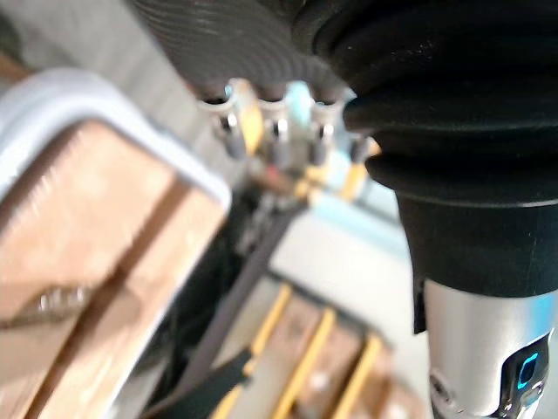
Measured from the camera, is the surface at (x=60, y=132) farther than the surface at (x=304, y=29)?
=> Yes
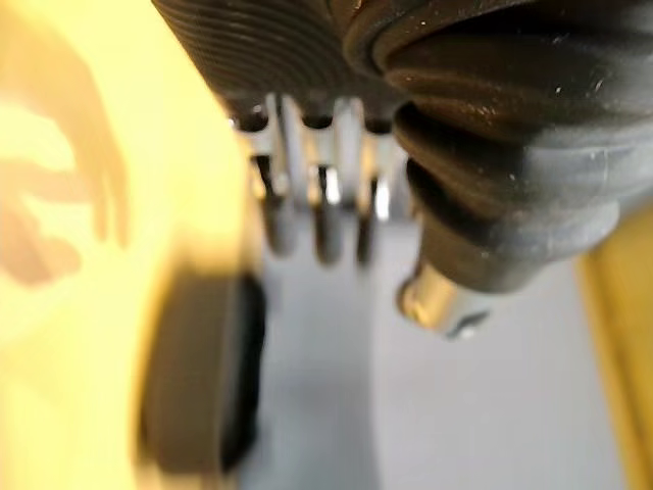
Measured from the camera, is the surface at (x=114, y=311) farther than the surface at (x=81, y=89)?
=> Yes
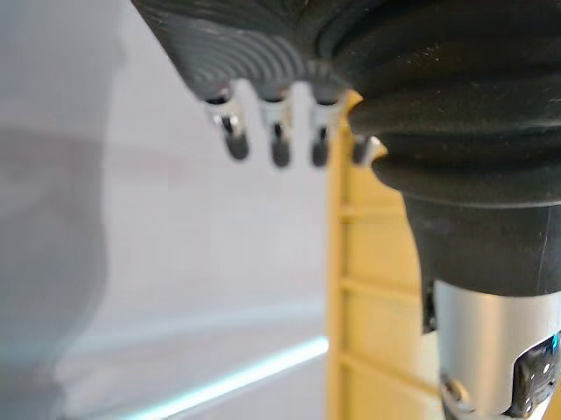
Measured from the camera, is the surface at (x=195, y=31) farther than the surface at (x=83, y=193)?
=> No
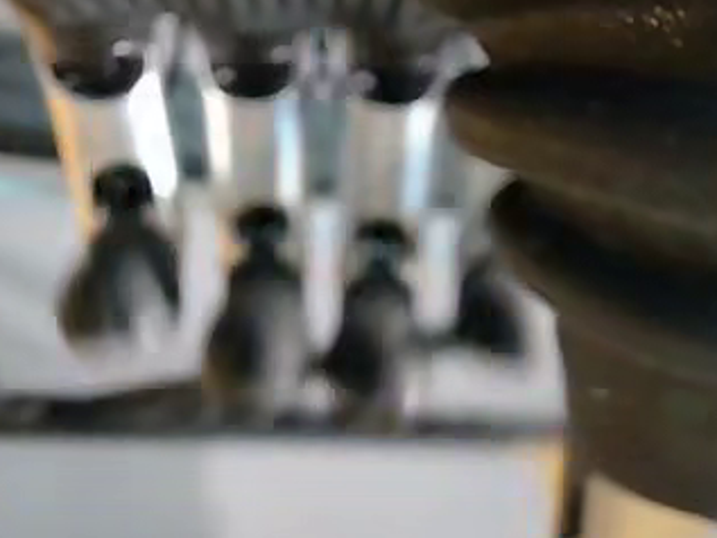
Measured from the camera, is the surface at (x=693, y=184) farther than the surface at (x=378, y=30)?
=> No
